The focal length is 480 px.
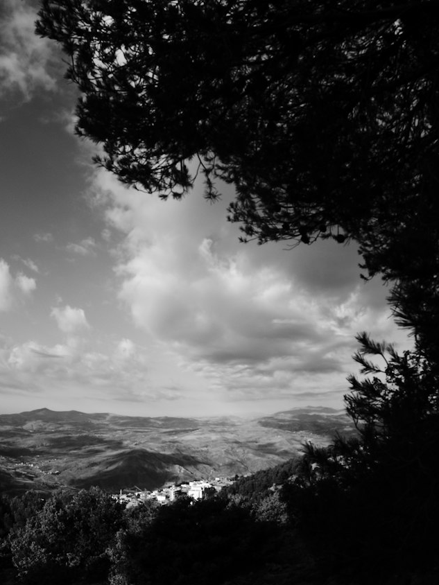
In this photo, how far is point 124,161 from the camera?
241 inches

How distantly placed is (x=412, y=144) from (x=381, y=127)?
1.54 feet

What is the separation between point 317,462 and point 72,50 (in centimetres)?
649

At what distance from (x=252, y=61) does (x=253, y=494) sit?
51.1 feet

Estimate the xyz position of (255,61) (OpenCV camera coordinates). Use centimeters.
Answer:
(41, -260, 520)

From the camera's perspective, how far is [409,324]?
4.69 meters

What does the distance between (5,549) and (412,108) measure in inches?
614

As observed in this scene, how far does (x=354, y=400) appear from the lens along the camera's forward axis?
19.4 ft

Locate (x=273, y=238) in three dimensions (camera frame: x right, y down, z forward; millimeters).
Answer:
(793, -828, 7128)

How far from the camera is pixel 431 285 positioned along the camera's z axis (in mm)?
4606

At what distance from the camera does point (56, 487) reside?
62.7 metres

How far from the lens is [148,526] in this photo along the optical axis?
11842 mm

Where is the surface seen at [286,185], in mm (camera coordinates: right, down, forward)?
(895, -1465, 6454)

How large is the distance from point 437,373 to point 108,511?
13.2 metres

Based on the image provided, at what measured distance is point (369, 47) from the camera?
5.73m

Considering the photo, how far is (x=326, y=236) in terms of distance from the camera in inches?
275

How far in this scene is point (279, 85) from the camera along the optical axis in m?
5.72

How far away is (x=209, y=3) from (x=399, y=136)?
2951 millimetres
